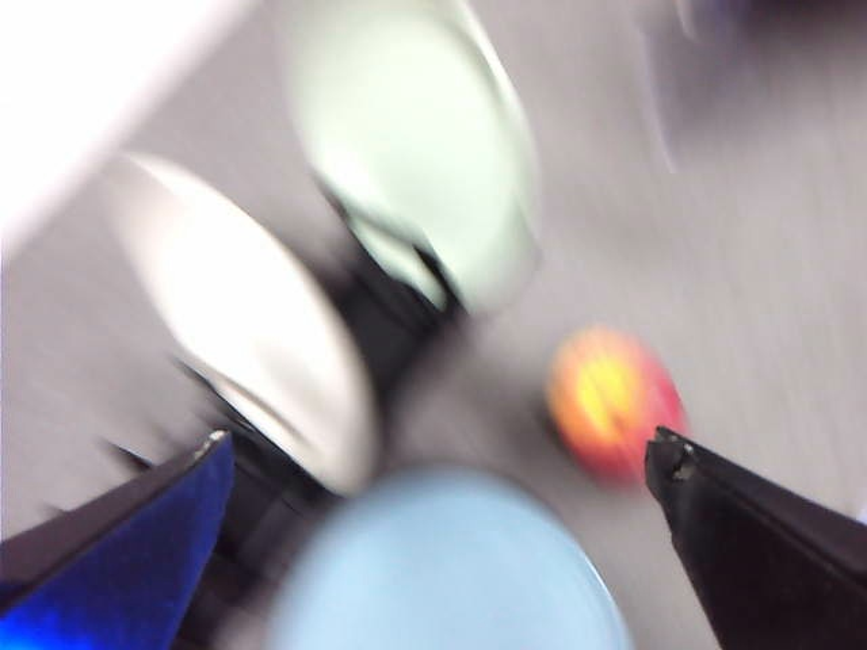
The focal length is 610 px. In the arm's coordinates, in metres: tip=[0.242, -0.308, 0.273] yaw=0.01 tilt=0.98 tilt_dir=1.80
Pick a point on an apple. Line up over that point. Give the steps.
Apple: pixel (612, 401)
Going straight down, the gripper lands at: (592, 626)
Error right in the picture ≈ 0.033 m
Error up in the picture ≈ 0.100 m
Picture right, in the arm's axes = (cos(yaw), sin(yaw)) = (cos(0.01), sin(0.01)) = (1.000, 0.010)
Picture up, in the arm's axes = (-sin(yaw), cos(yaw)) = (-0.010, 1.000)
Move = error right · picture right + error up · picture up = 0.033 · (1.000, 0.010) + 0.100 · (-0.010, 1.000) = (0.032, 0.100) m
New position = tip + move = (0.242, -0.308) + (0.032, 0.100) = (0.274, -0.208) m
Distance to move = √(0.032² + 0.100²) = 0.105 m
Already lined up (within 0.02 m)? 0.105 ≥ 0.02, so no
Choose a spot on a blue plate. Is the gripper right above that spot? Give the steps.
Blue plate: pixel (447, 570)
Going straight down, the gripper lands at: (592, 626)
Error right in the picture ≈ -0.083 m
Error up in the picture ≈ 0.034 m
Picture right, in the arm's axes = (cos(yaw), sin(yaw)) = (cos(0.01), sin(0.01)) = (1.000, 0.010)
Picture up, in the arm's axes = (-sin(yaw), cos(yaw)) = (-0.010, 1.000)
Move = error right · picture right + error up · picture up = -0.083 · (1.000, 0.010) + 0.034 · (-0.010, 1.000) = (-0.083, 0.033) m
New position = tip + move = (0.242, -0.308) + (-0.083, 0.033) = (0.159, -0.275) m
Distance to move = √((-0.083)² + 0.033²) = 0.089 m
Lined up (within 0.02 m)? 0.089 ≥ 0.02, so no
